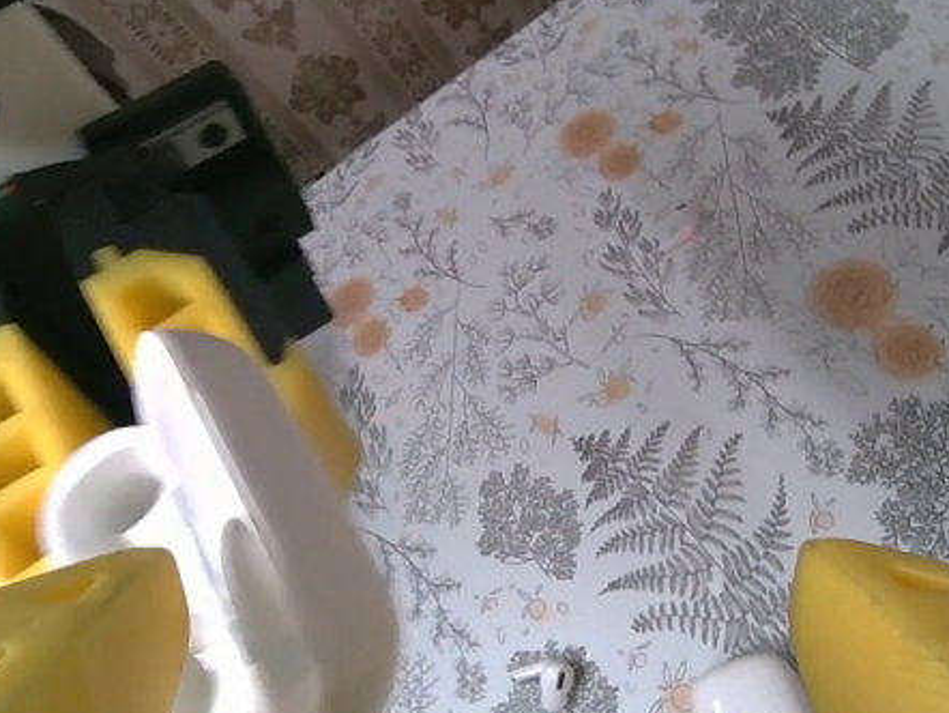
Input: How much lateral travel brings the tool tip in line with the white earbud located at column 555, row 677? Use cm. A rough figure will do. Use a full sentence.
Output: The side offset from the fingertips to the white earbud located at column 555, row 677 works out to 4 centimetres to the right.
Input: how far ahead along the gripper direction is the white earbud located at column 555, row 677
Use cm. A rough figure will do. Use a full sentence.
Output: Along where the gripper points, the separation between its tips and the white earbud located at column 555, row 677 is 19 centimetres.
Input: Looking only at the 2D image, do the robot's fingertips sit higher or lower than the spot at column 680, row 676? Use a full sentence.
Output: In the 2D image, the robot's fingertips appear higher than the spot at column 680, row 676.
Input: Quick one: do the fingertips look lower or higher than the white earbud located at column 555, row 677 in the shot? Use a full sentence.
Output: In the shot, the fingertips appear higher than the white earbud located at column 555, row 677.
